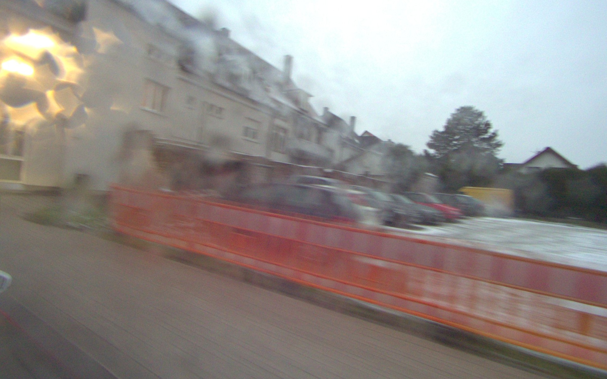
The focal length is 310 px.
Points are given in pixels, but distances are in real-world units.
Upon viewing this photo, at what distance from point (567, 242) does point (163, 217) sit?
630 inches

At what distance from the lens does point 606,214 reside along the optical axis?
75.3ft

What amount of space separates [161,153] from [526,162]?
151 feet

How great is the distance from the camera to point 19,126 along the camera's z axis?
464 inches

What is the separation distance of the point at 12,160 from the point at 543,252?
19355 millimetres

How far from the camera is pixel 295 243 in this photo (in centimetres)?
462

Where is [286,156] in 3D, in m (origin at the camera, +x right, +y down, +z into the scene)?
(-1.53, -3.41, 26.76)

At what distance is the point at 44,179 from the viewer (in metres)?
12.3

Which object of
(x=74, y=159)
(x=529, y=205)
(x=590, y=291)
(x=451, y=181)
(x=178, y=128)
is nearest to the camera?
(x=590, y=291)

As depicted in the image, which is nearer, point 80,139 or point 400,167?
point 80,139

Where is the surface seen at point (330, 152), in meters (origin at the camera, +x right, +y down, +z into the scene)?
(2.52, -4.37, 30.81)

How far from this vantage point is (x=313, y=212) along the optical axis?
4525 mm

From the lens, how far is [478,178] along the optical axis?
28.9 m

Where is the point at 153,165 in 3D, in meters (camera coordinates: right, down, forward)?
(-4.09, -0.86, 8.42)

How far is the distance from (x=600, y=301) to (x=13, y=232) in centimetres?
894

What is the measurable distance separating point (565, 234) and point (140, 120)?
71.2ft

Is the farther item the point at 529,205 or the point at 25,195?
the point at 529,205

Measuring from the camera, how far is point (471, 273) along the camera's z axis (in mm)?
3548

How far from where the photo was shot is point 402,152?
926 inches

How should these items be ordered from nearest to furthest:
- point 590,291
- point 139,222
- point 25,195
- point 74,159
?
point 590,291, point 139,222, point 25,195, point 74,159

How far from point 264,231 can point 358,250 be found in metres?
1.52

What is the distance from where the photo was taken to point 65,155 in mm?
12276

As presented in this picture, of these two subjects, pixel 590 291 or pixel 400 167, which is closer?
pixel 590 291
